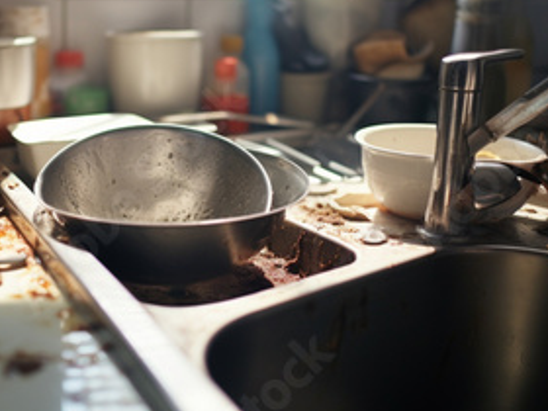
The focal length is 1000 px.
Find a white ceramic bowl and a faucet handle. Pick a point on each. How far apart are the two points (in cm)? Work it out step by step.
White ceramic bowl: pixel (415, 163), depth: about 88.6 cm
Faucet handle: pixel (470, 67), depth: about 81.8 cm
Offset in the image plane: about 8.4 cm
Depth offset = 88.6 - 81.8 = 6.8 cm
Total distance = sqrt(offset in the image plane^2 + depth offset^2) = sqrt(8.4^2 + 6.8^2) = 10.8 cm
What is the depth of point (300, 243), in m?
0.875
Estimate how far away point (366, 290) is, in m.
0.786
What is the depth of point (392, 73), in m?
1.248
